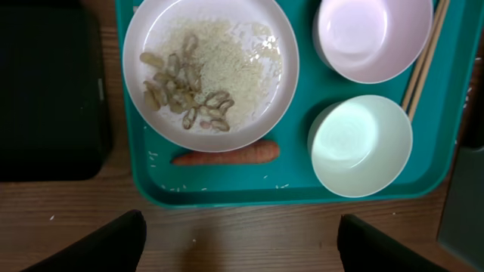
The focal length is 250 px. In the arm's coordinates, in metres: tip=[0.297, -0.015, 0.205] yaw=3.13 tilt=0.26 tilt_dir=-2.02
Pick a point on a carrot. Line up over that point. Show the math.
Carrot: pixel (261, 152)
Spot straight below the gripper: (222, 127)
Offset right in the image ≈ 0.043 m
Offset up in the image ≈ -0.026 m
Image right, in the arm's axes = (cos(yaw), sin(yaw)) = (cos(3.13), sin(3.13)) = (-1.000, 0.012)
Image up, in the arm's axes = (-sin(yaw), cos(yaw)) = (-0.012, -1.000)
Move = offset right × image right + offset up × image up = 0.043 × (-1.000, 0.012) + (-0.026) × (-0.012, -1.000) = (-0.043, 0.027) m
Target = tip + move = (0.297, -0.015) + (-0.043, 0.027) = (0.254, 0.012) m
Length of the move = √((-0.043)² + 0.027²) = 0.051 m
Already lined up (within 0.02 m)? 0.051 ≥ 0.02, so no
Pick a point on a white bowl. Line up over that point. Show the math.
White bowl: pixel (360, 139)
Spot straight below the gripper: (222, 127)
Offset right in the image ≈ 0.178 m
Offset up in the image ≈ -0.018 m
Image right, in the arm's axes = (cos(yaw), sin(yaw)) = (cos(3.13), sin(3.13)) = (-1.000, 0.012)
Image up, in the arm's axes = (-sin(yaw), cos(yaw)) = (-0.012, -1.000)
Move = offset right × image right + offset up × image up = 0.178 × (-1.000, 0.012) + (-0.018) × (-0.012, -1.000) = (-0.178, 0.020) m
Target = tip + move = (0.297, -0.015) + (-0.178, 0.020) = (0.119, 0.005) m
Length of the move = √((-0.178)² + 0.020²) = 0.179 m
Already lined up (within 0.02 m)? 0.179 ≥ 0.02, so no
